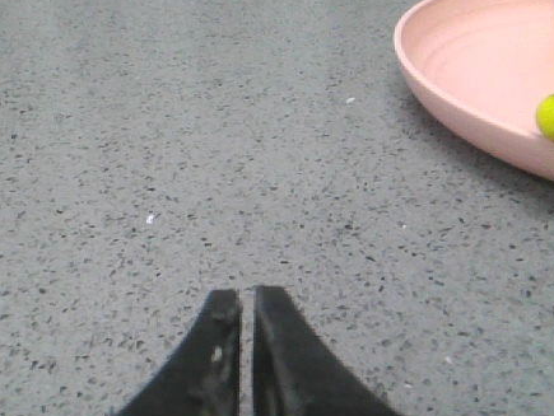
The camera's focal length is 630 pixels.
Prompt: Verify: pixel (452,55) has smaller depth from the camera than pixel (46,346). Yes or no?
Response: no

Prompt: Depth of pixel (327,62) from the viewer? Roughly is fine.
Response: About 33 cm from the camera.

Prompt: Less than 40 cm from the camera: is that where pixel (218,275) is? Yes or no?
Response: yes

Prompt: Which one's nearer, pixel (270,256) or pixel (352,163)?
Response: Pixel (270,256) is nearer.

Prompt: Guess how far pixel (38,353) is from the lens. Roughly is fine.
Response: Approximately 17 cm.

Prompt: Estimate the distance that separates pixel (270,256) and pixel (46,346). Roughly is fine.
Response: About 7 cm.

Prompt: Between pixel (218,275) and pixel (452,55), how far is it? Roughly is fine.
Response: ~19 cm

